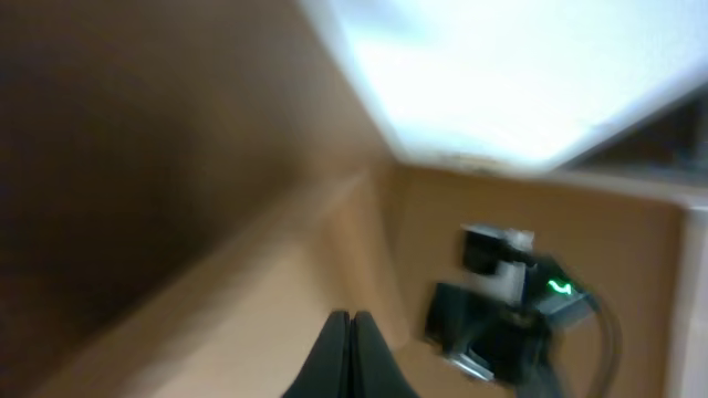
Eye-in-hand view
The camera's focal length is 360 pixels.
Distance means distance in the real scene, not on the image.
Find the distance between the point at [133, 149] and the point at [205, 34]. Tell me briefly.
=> Close to 8.2 centimetres.
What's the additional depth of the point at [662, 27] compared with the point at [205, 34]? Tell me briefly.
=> by 7.7 centimetres
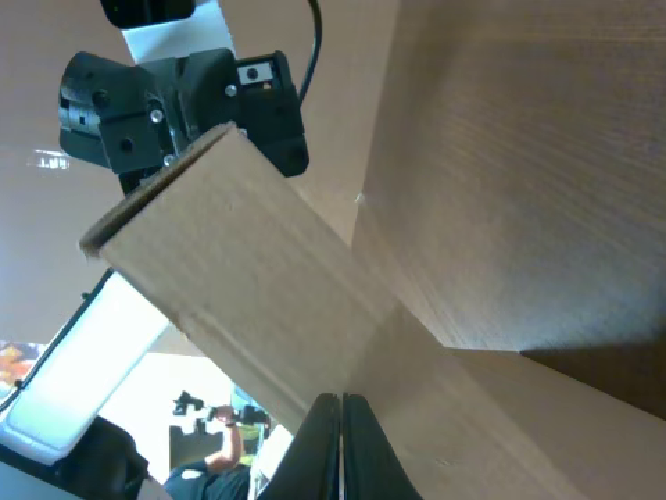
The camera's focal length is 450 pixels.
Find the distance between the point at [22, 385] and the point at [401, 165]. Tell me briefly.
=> Close to 47.6 centimetres.
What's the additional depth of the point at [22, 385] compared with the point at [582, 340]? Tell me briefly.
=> by 8.8 centimetres
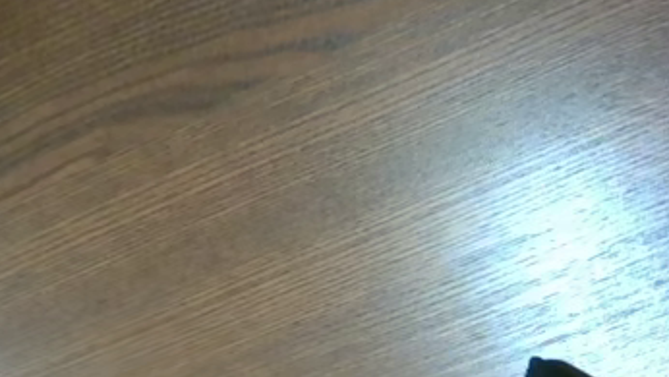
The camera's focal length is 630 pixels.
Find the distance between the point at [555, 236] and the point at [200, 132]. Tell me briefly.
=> Close to 14.8 centimetres.
